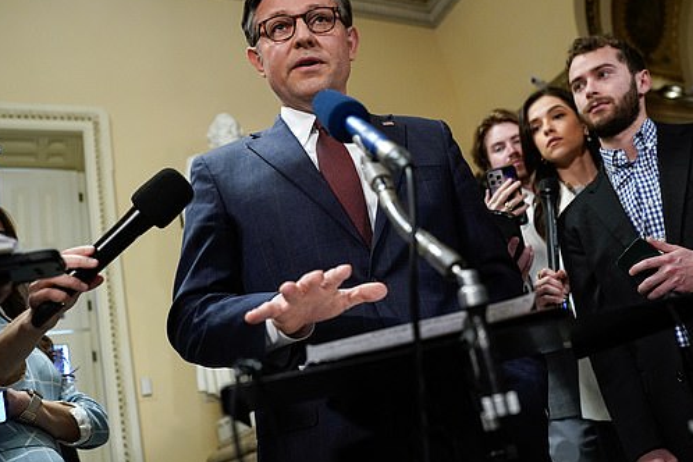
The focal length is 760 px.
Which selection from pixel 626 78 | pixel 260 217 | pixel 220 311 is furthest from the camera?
pixel 626 78

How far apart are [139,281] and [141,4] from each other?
77.8 inches

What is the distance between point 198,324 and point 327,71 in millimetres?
623

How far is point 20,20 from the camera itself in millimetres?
4675

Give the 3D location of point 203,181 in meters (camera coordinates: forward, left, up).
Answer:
(1.52, 0.29, 0.10)

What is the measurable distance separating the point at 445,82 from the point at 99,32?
2.75m

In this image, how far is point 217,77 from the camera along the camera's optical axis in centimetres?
519

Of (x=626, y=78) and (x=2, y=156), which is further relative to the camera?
(x=2, y=156)

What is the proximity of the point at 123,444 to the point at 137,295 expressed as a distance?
836 mm

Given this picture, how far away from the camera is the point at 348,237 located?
1.38 meters

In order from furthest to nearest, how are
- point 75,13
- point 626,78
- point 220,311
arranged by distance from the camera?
1. point 75,13
2. point 626,78
3. point 220,311

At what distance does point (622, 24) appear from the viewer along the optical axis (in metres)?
5.09

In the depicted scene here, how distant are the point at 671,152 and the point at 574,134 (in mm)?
682

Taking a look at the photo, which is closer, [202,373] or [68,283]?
[68,283]

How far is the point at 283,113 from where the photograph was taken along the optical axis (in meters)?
1.64

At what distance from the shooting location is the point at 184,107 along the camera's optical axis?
500 centimetres

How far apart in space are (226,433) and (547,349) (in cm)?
343

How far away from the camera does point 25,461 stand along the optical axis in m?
1.70

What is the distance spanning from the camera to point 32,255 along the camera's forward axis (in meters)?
0.96

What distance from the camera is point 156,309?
444 centimetres

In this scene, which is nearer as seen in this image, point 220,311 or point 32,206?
point 220,311

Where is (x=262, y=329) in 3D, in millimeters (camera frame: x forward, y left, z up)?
(1161, 128, -149)

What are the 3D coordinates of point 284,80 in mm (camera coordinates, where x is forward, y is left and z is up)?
(1584, 130, 317)
